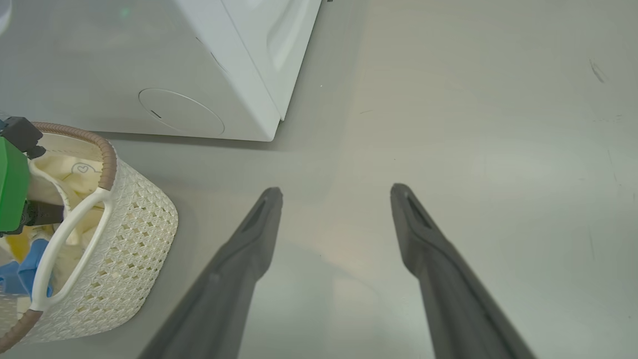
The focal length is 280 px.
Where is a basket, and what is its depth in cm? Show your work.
Pixel: (99, 299)
Endpoints: (44, 341), (114, 152)
Span in the image = √((114 − 44)² + (341 − 152)²) = 202 px
Actual span ≈ 18.3 cm
Distance = focal length × actual span / span in the image = 280 × 18.3 / 202 = 25.4 cm
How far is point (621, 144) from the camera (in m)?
0.352
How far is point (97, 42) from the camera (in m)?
0.260
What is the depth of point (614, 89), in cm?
39.1
